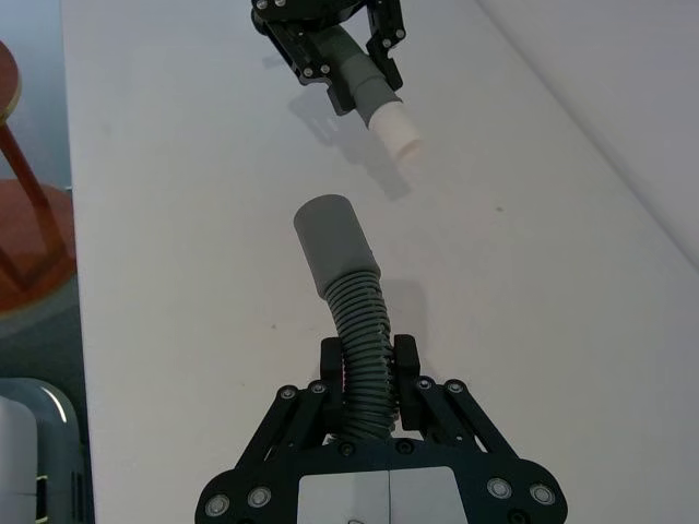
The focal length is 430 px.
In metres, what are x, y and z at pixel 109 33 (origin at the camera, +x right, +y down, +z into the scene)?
(-0.210, -0.199, 0.369)

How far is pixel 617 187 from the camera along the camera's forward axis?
428mm

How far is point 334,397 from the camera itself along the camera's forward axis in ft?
0.475

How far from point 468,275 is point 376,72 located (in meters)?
0.170

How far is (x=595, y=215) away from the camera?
401 millimetres

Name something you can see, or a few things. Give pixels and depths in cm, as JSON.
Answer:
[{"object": "brown stool", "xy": [13, 186], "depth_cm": 81.6}]

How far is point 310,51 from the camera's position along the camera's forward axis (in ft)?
0.782

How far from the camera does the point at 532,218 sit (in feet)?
1.258

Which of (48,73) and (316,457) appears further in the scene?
(48,73)

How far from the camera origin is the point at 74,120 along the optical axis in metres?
0.320

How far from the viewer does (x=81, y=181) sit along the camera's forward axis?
0.977 ft

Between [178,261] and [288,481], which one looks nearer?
[288,481]

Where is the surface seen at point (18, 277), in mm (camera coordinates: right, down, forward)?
(-586, 28, 746)

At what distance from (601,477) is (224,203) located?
0.315 m

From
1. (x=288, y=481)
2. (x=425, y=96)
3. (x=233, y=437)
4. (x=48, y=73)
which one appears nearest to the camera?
(x=288, y=481)

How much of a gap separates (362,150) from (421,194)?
6.5 cm

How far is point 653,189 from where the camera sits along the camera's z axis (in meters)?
0.425

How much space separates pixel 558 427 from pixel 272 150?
0.297 m
